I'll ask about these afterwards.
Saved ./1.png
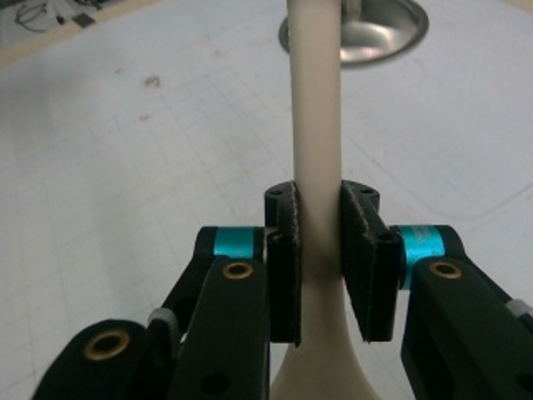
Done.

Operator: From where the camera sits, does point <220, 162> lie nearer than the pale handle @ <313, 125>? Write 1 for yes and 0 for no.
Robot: 0
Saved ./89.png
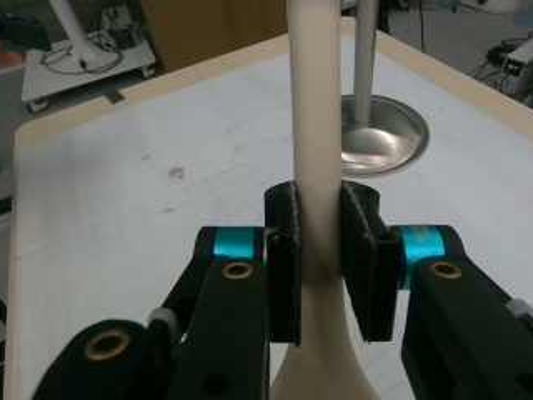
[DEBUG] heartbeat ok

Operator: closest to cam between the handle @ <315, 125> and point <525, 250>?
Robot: handle @ <315, 125>
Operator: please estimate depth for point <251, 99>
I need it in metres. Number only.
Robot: 0.484
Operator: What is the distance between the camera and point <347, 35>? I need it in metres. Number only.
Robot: 0.580
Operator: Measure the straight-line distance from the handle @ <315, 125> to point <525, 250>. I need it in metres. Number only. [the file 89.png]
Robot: 0.275
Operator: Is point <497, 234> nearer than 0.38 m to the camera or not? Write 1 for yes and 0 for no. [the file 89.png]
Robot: 1
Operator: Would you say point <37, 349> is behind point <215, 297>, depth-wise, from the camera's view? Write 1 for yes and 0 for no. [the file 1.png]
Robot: 1
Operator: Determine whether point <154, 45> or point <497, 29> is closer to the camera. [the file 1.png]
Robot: point <497, 29>
